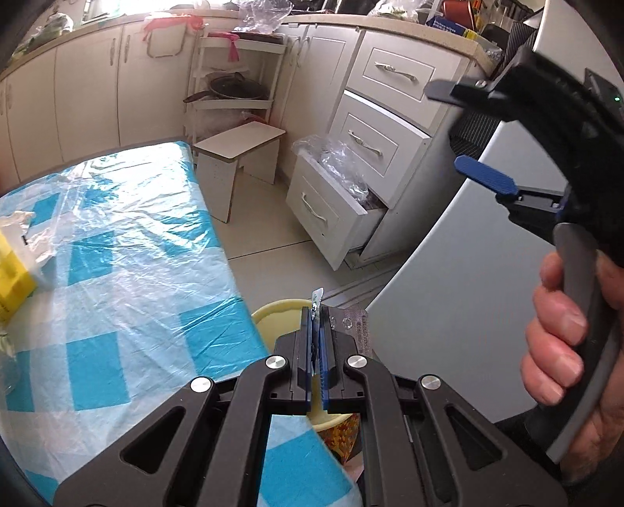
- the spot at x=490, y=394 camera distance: 30.0 centimetres.
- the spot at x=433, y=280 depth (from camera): 37.4 centimetres.
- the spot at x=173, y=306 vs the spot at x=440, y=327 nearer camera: The spot at x=173, y=306.
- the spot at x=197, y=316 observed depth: 16.0 centimetres.
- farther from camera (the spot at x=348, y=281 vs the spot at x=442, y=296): The spot at x=348, y=281.
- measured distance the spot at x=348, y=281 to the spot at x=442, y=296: 44.3 centimetres.
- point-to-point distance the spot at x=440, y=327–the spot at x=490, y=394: 18.8 centimetres.
